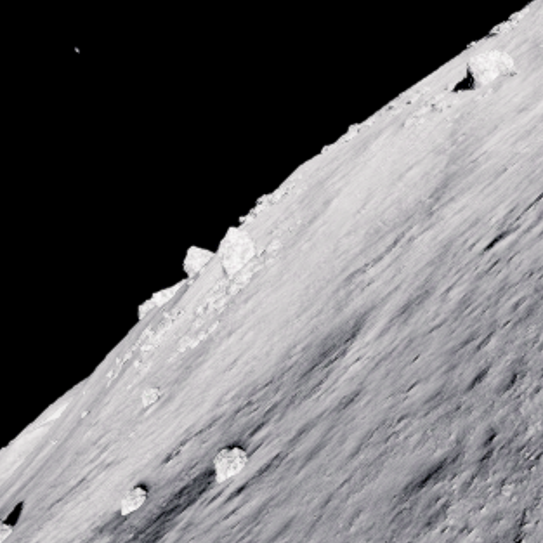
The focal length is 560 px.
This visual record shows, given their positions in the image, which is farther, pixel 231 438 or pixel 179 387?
pixel 179 387

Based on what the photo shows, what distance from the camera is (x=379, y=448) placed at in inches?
467

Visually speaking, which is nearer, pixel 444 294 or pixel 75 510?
pixel 444 294

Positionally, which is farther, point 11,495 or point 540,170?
point 11,495

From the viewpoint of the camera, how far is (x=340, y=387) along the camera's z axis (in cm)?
1681

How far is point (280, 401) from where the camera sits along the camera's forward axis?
2039 cm

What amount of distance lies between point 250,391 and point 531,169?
48.2 ft

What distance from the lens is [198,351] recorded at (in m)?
37.2

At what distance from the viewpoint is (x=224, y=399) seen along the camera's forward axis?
2627 centimetres

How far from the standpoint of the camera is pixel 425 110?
42.1 m

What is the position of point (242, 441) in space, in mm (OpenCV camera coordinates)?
(-858, 5691, 19923)

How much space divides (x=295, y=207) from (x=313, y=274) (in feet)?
51.9

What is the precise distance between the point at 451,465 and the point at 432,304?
790 cm

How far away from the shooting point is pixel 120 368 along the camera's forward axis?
5875cm

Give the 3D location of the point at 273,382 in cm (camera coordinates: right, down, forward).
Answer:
(21, 437, 2311)

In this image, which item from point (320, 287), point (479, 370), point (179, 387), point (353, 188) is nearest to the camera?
point (479, 370)

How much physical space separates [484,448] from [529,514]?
1.90 metres

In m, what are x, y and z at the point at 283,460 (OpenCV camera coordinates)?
(0.43, 5.01, 15.59)

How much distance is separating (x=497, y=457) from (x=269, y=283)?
28852 millimetres

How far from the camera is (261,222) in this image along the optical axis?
5116cm

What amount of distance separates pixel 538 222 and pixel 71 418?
64.5 meters

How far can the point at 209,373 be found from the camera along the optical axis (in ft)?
105

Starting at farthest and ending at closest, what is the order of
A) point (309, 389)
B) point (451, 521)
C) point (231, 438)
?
point (231, 438)
point (309, 389)
point (451, 521)
